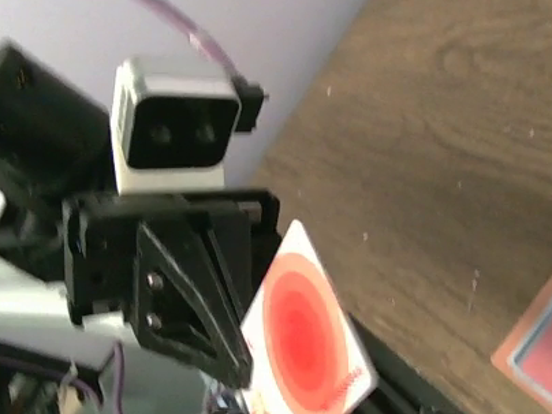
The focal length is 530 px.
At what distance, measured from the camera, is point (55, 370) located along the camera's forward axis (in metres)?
0.788

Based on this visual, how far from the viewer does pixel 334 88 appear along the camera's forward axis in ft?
2.314

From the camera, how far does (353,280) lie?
0.509m

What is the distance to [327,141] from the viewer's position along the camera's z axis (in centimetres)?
65.7

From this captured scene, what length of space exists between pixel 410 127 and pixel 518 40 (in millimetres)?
130

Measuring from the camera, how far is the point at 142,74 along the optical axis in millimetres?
205

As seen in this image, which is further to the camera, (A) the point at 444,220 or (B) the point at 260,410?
(A) the point at 444,220

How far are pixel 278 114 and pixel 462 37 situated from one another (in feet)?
1.082

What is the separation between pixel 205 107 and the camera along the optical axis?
0.709 ft

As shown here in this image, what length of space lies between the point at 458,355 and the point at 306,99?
453 mm

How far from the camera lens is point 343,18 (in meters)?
0.819

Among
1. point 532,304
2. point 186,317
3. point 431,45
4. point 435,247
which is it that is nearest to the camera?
point 186,317

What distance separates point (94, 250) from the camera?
0.232 meters

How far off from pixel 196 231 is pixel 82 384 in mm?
649

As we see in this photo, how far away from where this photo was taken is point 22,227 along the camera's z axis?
0.346 m

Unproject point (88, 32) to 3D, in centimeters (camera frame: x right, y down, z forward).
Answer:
(-22.7, -21.1, 68.5)

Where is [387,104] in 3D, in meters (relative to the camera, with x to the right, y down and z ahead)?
(0.126, -0.115, 0.601)

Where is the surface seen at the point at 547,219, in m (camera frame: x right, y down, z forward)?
(0.204, 0.009, 0.384)

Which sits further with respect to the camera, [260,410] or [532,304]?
[532,304]

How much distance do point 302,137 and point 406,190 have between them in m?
0.228

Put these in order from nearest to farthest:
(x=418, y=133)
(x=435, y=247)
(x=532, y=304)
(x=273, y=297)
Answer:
(x=273, y=297) → (x=532, y=304) → (x=435, y=247) → (x=418, y=133)

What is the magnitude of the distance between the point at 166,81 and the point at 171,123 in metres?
0.017

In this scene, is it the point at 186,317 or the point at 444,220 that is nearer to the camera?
the point at 186,317
